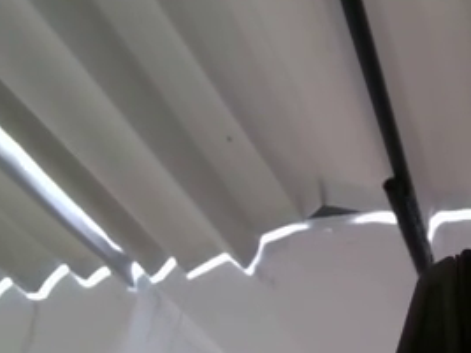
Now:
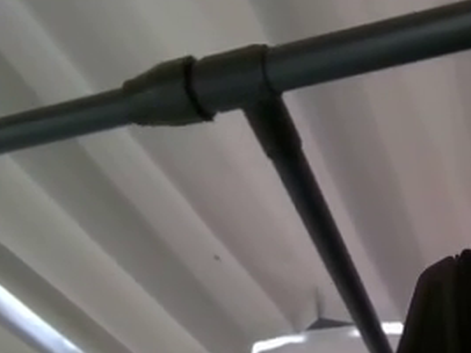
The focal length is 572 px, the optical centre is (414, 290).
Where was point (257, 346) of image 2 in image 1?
[265, 237]
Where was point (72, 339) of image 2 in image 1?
[93, 217]
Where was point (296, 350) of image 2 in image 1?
[301, 237]
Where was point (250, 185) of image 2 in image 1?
[263, 62]
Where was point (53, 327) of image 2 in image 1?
[75, 202]
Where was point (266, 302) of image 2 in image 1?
[274, 186]
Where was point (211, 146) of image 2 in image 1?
[229, 19]
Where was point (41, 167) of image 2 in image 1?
[74, 31]
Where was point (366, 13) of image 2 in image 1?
out of view
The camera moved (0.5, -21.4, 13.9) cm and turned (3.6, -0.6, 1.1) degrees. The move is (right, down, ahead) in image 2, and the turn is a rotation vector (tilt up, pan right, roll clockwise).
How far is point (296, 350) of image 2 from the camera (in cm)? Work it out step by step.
In image 1: (301, 237)
Lens distortion: small
Without the rotation = (301, 237) rotated by (-3.6, 0.6, -1.1) degrees = (307, 275)
Parallax in y = 275 - 350 = -75 px
Pixels from centre = 275 - 290 = -15 px
Depth = (focal length × move down - pixels from centre × move ahead) / parallax = (572 × (-21.4) - (-15) × 13.9) / (-75) = (-12240.8 - (-208.5)) / (-75) = -12032.3 / (-75) = 160.4 cm
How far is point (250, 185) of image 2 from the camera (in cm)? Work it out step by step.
In image 1: (263, 62)
Lens distortion: small
Without the rotation = (263, 62) rotated by (-3.6, 0.6, -1.1) degrees = (269, 106)
Parallax in y = 106 - 185 = -79 px
Pixels from centre = 106 - 290 = -184 px
Depth = (focal length × move down - pixels from centre × move ahead) / parallax = (572 × (-21.4) - (-184) × 13.9) / (-79) = (-12240.8 - (-2557.6)) / (-79) = -9683.2 / (-79) = 122.6 cm
